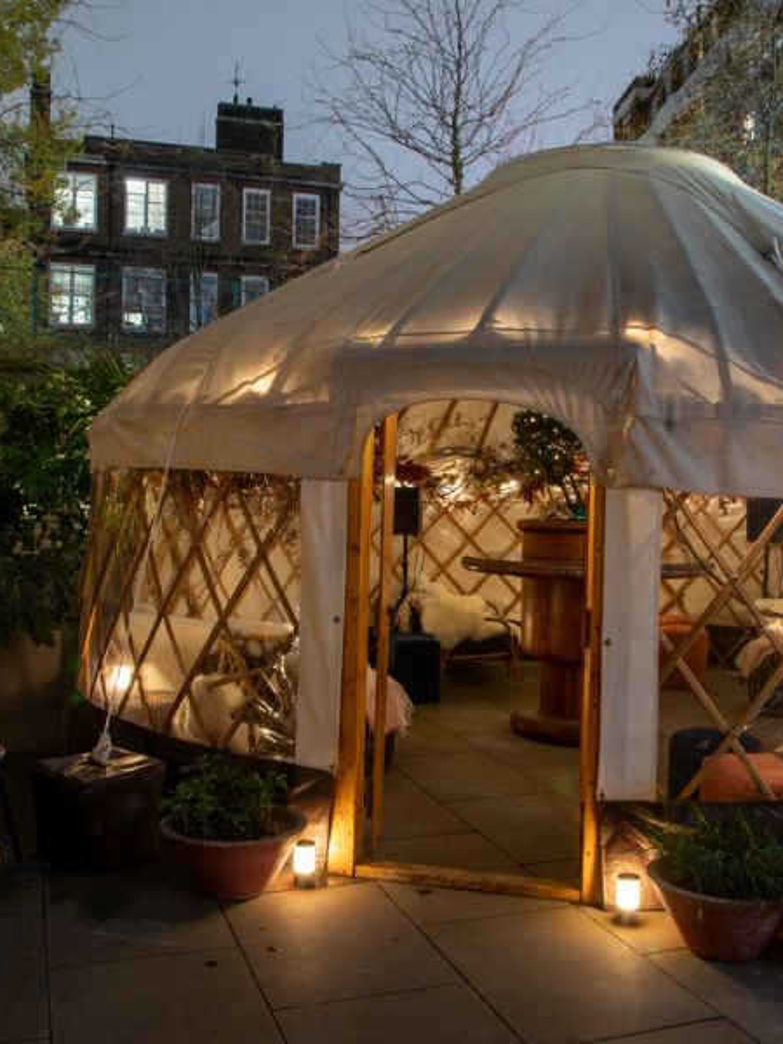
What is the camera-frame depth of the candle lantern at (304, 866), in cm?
347.5
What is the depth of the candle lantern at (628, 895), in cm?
325.6
